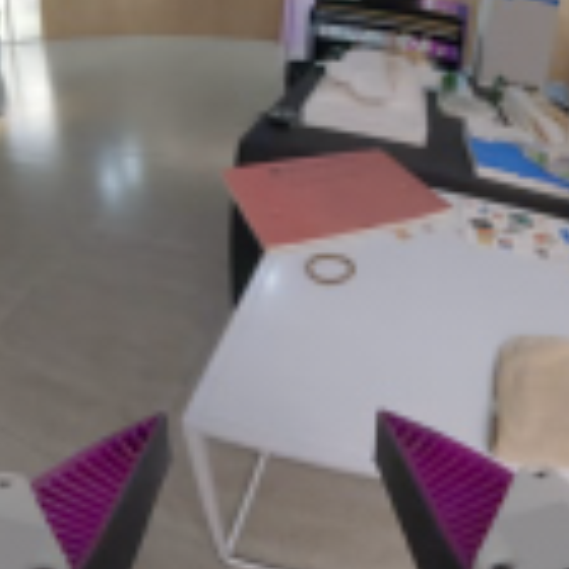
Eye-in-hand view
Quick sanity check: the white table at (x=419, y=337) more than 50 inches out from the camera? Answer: no
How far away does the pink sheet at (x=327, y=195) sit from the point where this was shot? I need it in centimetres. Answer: 79.7
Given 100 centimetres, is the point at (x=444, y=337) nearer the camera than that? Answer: yes
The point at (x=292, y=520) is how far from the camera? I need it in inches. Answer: 43.9
